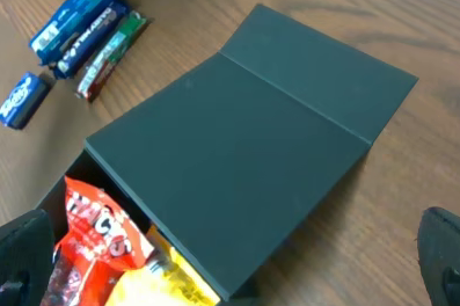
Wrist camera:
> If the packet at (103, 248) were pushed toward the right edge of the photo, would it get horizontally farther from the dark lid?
no
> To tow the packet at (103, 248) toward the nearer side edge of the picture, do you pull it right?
no
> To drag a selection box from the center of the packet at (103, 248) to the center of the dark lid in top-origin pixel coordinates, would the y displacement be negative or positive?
negative
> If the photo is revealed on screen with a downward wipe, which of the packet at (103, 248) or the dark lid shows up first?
the dark lid
